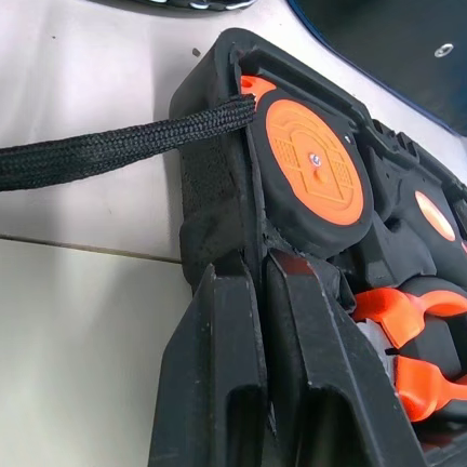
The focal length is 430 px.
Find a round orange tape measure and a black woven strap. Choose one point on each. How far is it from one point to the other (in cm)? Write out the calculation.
Round orange tape measure: at (312, 158), depth ≈ 13.4 cm
Black woven strap: at (39, 164), depth ≈ 7.9 cm
Difference across the image ≈ 6.4 cm
Depth difference = 13.4 - 7.9 = 5.5 cm
Distance = sqrt(difference across the image^2 + depth difference^2) = sqrt(6.4^2 + 5.5^2) = 8.4 cm
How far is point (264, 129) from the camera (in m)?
0.12
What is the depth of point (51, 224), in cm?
10.1
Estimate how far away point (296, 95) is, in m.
0.16
